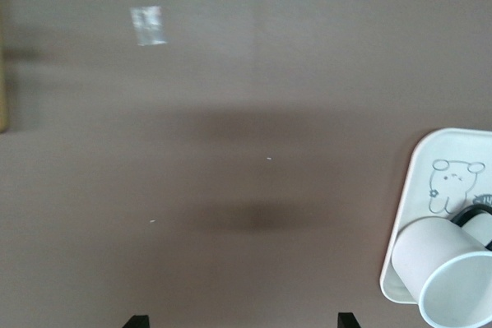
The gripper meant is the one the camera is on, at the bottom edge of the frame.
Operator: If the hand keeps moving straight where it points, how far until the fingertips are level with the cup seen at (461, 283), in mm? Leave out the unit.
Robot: 199
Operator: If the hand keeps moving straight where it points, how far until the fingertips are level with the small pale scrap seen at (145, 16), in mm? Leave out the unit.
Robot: 132
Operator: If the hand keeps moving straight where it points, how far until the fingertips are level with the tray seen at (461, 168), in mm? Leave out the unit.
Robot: 187
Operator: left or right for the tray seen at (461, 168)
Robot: right
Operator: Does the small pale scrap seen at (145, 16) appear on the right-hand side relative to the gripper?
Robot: no
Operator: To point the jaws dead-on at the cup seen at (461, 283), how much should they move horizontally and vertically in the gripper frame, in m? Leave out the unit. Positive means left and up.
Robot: [-0.237, -0.051]
